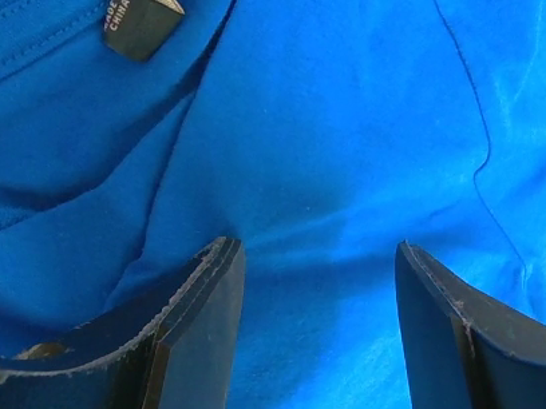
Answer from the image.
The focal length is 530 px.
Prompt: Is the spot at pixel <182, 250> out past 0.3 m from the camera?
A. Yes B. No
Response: B

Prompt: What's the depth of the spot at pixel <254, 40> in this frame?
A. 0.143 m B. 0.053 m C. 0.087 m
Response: A

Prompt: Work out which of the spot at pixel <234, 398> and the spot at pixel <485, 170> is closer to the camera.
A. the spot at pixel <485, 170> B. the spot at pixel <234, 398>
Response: B

